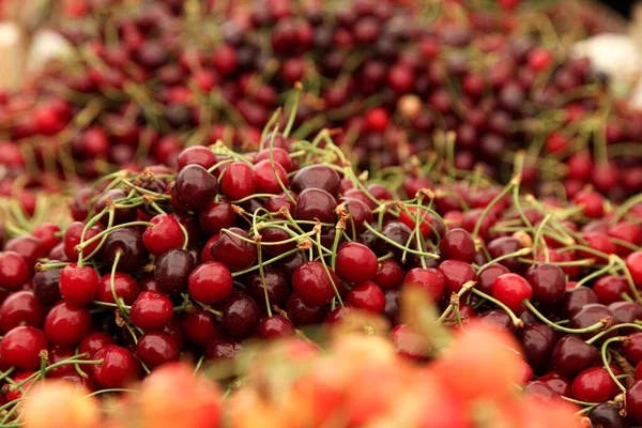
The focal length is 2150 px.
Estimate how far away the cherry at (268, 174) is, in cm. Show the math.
Opposite edges: (254, 175), (287, 175)
Real size ~ 1.9 cm
Size in the image = 287 - 254 = 33 px
Distance from the camera = focal length * real size / size in the image = 2150 * 1.9 / 33 = 123.8 cm
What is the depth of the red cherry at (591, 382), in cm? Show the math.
Opposite edges: (571, 386), (616, 386)
Real size ~ 2.5 cm
Size in the image = 616 - 571 = 45 px
Distance from the camera = focal length * real size / size in the image = 2150 * 2.5 / 45 = 119.4 cm
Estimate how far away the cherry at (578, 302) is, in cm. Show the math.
Opposite edges: (563, 313), (595, 294)
Real size ~ 2.2 cm
Size in the image = sqrt((595 - 563)**2 + (313 - 294)**2) = 37 px
Distance from the camera = focal length * real size / size in the image = 2150 * 2.2 / 37 = 127.8 cm
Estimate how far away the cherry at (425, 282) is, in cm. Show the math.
Opposite edges: (406, 273), (443, 294)
Real size ~ 2.3 cm
Size in the image = sqrt((443 - 406)**2 + (294 - 273)**2) = 43 px
Distance from the camera = focal length * real size / size in the image = 2150 * 2.3 / 43 = 115.0 cm
